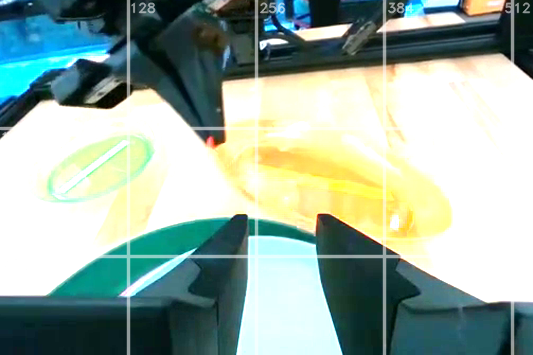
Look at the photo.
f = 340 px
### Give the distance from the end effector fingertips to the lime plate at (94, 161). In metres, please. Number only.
0.366

